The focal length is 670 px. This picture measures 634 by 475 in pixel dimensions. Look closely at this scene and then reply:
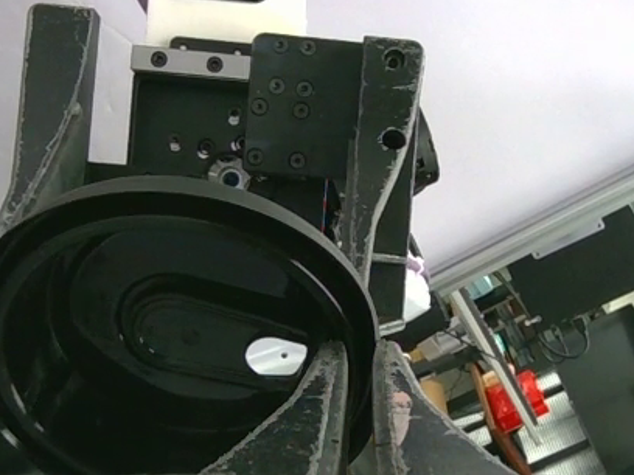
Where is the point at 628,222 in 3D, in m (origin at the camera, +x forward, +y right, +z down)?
(0.990, 0.474, -0.023)

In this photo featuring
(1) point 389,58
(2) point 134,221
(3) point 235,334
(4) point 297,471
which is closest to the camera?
(4) point 297,471

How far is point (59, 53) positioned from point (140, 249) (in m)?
0.113

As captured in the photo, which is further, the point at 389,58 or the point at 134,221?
the point at 389,58

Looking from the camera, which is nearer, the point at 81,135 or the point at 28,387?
the point at 28,387

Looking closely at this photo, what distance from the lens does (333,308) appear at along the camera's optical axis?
140mm

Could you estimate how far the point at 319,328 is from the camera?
5.86 inches

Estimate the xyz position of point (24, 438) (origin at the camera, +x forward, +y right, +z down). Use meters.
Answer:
(0.159, -0.068, 0.047)

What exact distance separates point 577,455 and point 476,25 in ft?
12.720

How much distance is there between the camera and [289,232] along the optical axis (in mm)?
133

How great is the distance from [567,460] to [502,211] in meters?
3.675

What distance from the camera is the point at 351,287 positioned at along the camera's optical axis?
138 millimetres

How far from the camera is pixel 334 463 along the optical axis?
0.268 feet

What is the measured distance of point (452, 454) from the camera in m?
0.080

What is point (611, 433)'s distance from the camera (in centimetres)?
386.3

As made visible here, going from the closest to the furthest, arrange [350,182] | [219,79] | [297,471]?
[297,471] < [350,182] < [219,79]

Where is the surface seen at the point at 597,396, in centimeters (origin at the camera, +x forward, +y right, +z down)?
(396.9, 172.5, 97.9)

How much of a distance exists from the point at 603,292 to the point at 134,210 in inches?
39.05

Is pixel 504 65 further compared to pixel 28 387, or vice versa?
pixel 504 65

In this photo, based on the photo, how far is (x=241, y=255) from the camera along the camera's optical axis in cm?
14.6

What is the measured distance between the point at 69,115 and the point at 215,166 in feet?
0.179

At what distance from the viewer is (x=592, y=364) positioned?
405.4 cm

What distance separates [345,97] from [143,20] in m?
0.561
